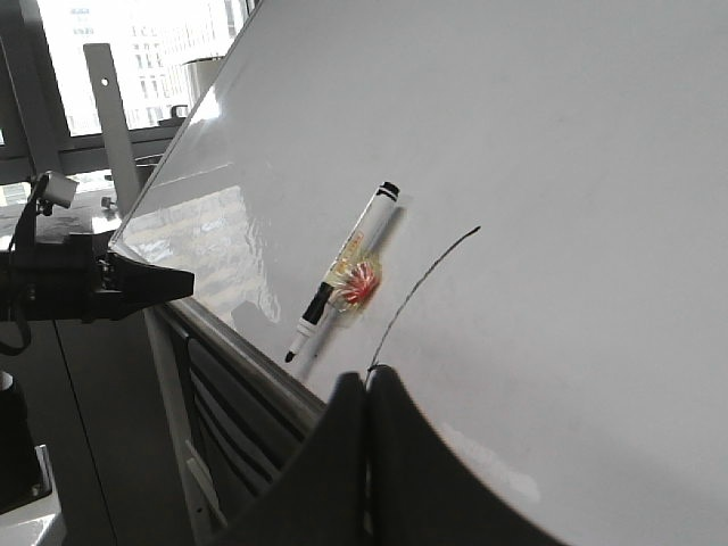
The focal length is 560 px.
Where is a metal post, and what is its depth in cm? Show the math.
Pixel: (109, 115)
Endpoints: (96, 44), (131, 206)
Size in the image = sqrt((131 - 96)^2 + (206 - 44)^2) = 166 px
Actual size ≈ 23.2 cm
Distance from the camera = focal length * actual size / size in the image = 560 * 23.2 / 166 = 78.3 cm
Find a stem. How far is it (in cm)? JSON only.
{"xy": [420, 281], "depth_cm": 35.4}
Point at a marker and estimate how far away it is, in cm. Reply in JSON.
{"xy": [367, 226], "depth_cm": 37.4}
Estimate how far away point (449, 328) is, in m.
0.319
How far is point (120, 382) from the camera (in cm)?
110.7
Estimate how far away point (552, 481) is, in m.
0.241
